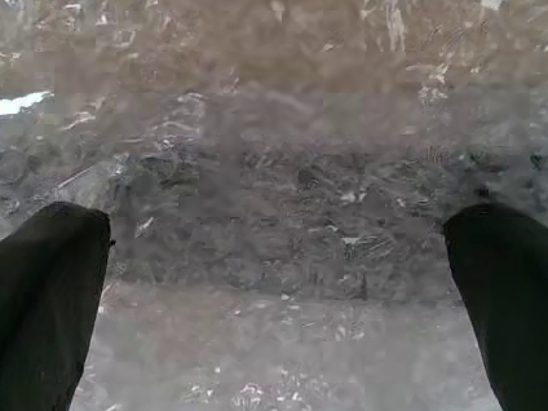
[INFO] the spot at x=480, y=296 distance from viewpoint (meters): 0.09
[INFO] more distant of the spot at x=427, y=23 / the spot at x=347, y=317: spot at x=347, y=317
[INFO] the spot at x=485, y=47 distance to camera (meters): 0.08
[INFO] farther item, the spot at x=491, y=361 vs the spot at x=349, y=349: spot at x=349, y=349
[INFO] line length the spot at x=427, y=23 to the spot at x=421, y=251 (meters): 0.05
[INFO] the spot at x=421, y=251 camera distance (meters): 0.11
